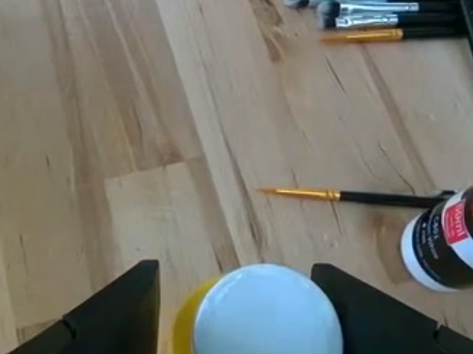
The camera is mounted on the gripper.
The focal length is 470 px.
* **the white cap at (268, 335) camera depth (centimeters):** 8
